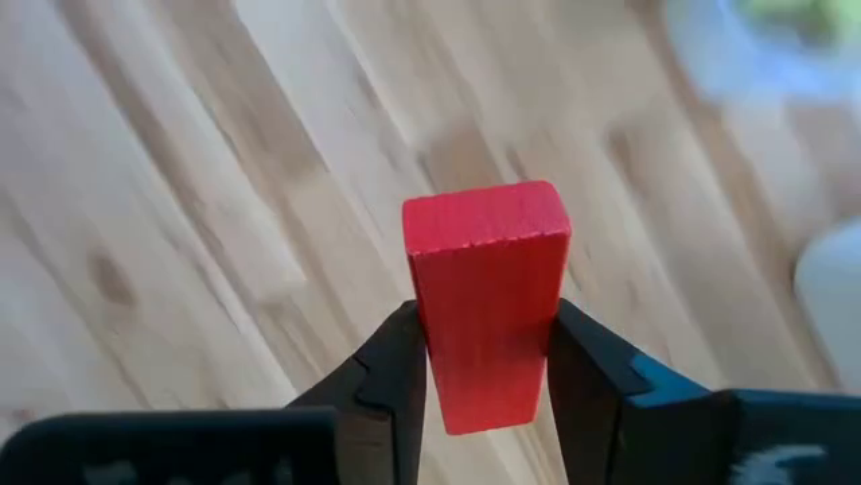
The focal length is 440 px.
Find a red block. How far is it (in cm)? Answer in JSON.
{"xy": [489, 235], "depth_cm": 7.8}
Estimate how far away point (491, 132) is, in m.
0.234
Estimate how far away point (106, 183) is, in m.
0.252
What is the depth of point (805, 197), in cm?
22.9
